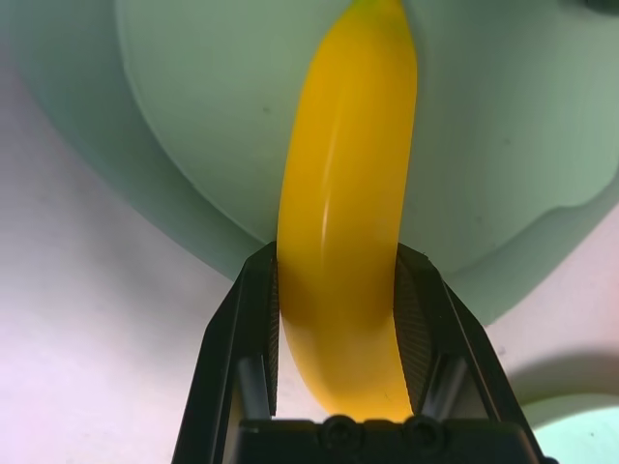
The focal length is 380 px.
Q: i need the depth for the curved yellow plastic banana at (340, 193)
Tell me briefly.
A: Depth: 10.5 cm.
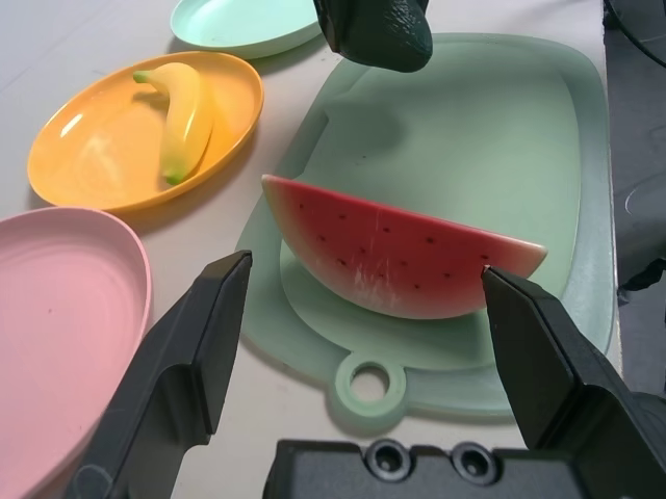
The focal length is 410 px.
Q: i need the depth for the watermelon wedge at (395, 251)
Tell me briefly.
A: Depth: 17.6 cm.
